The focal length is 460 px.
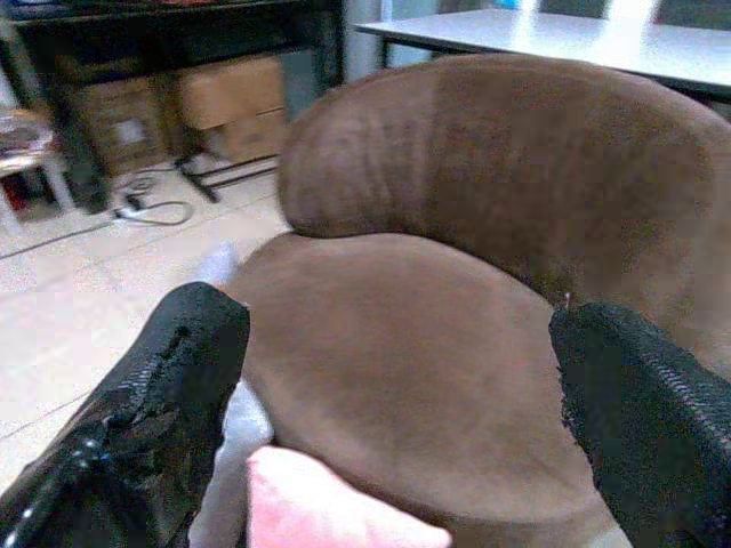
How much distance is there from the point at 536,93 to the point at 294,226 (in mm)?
541

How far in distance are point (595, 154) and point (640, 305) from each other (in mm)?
289

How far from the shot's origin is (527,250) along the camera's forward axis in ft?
2.81

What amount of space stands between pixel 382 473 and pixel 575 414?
0.54 m

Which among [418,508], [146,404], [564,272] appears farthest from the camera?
[564,272]

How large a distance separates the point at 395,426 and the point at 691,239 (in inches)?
17.33

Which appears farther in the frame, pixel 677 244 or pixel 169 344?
pixel 677 244

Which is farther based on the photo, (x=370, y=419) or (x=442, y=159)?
(x=442, y=159)

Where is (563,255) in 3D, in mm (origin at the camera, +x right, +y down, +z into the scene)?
(336, -29, 793)

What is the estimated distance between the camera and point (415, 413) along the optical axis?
2.036ft

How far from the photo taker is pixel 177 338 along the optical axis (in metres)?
0.07

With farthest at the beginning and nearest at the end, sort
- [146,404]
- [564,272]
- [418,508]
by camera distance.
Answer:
[564,272]
[418,508]
[146,404]

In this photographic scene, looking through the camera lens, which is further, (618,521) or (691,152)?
(691,152)

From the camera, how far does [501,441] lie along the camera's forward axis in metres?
0.60

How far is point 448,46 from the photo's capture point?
1084mm

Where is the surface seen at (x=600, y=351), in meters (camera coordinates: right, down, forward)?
(0.043, 0.014, 0.085)

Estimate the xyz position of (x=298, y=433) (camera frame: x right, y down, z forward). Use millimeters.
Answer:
(-95, 223, 641)

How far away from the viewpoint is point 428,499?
1.848 ft

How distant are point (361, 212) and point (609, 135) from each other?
1.578ft

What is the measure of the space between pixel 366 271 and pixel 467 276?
0.635ft

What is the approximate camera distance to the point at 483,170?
89.0 cm

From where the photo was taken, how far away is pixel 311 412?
2.110 ft

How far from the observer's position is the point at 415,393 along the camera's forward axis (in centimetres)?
64.3
